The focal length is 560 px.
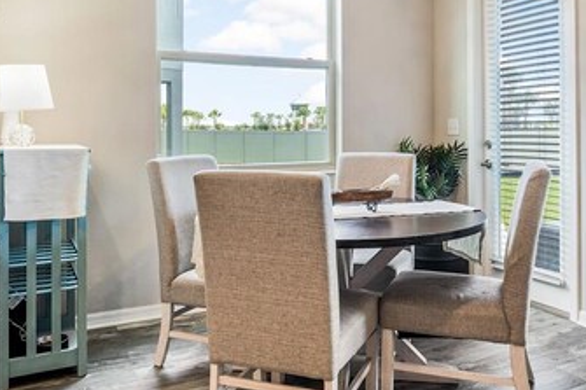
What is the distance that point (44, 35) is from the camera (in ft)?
10.1

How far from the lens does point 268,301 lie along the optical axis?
1844 millimetres

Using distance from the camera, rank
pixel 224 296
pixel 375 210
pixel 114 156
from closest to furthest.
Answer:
1. pixel 224 296
2. pixel 375 210
3. pixel 114 156

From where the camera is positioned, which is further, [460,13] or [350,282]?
[460,13]

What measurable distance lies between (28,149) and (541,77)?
3.00 m

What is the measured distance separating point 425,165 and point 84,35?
2412 mm

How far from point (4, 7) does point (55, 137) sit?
0.74 meters

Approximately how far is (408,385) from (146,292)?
1.69m

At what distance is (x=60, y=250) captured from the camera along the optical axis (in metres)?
2.64

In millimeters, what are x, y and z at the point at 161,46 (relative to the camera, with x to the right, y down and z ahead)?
(-814, -937, 3456)

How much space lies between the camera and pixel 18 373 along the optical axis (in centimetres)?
260

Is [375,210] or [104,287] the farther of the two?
[104,287]

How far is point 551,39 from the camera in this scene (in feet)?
11.1

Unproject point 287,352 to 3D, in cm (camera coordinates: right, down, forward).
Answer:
(-1, 49, 186)

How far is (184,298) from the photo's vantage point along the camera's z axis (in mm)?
2614

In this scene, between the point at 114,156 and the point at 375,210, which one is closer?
the point at 375,210

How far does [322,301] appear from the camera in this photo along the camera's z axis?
1.78m

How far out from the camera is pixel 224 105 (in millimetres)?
3658

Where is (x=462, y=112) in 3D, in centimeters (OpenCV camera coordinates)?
(127, -62, 404)

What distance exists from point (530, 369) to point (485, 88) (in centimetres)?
211

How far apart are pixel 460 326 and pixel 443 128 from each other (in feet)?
7.96

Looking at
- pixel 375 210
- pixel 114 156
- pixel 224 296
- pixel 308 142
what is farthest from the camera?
pixel 308 142

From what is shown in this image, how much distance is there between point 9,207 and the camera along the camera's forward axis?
2488mm
